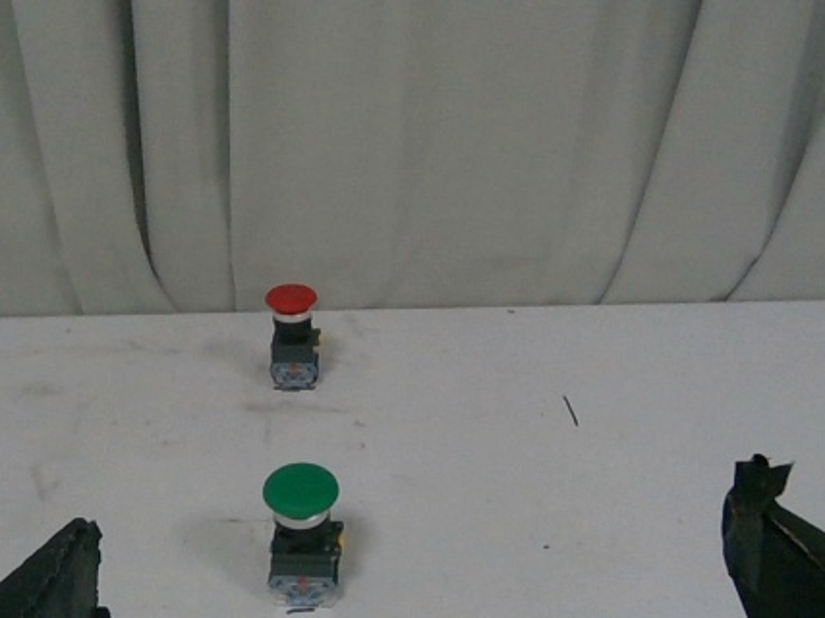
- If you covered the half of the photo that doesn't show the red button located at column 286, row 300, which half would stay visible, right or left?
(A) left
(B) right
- (A) left
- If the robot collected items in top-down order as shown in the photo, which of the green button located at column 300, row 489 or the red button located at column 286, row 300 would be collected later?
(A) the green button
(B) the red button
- (A) the green button
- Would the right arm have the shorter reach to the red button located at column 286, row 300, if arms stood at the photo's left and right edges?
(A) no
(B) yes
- (A) no
